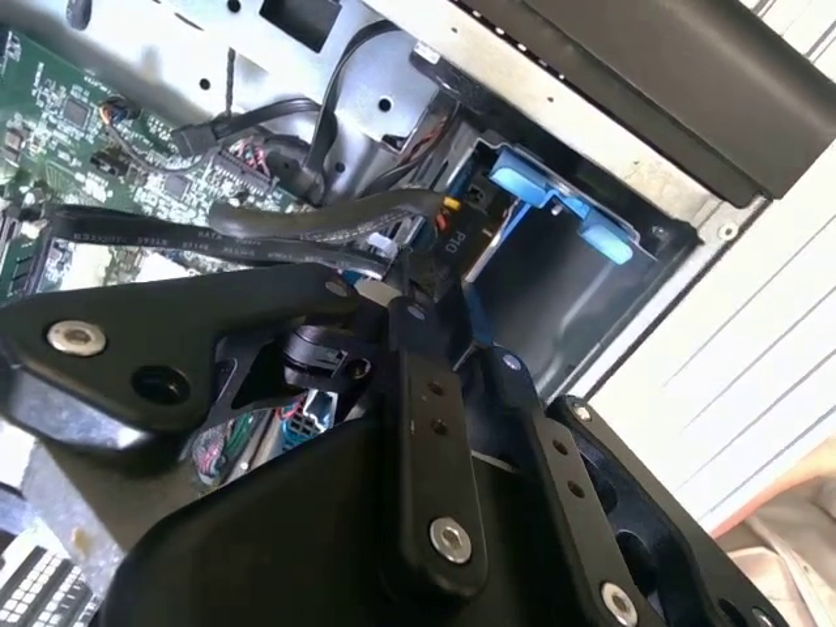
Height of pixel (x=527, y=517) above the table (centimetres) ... 24.1
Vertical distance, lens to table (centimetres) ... 29.8
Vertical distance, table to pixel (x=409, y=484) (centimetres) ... 24.7
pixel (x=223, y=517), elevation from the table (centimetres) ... 25.4
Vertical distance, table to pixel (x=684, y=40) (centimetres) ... 16.4
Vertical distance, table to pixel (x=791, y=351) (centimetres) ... 0.0
